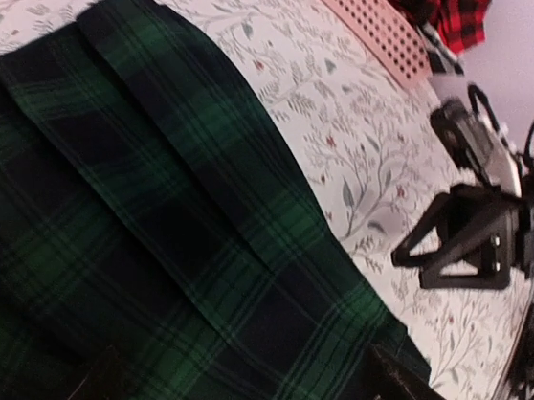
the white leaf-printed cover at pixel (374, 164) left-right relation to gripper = right
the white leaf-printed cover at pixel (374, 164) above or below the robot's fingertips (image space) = above
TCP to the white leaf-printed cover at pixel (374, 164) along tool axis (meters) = 0.269
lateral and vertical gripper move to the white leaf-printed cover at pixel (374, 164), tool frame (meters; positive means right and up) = (0.149, -0.025)
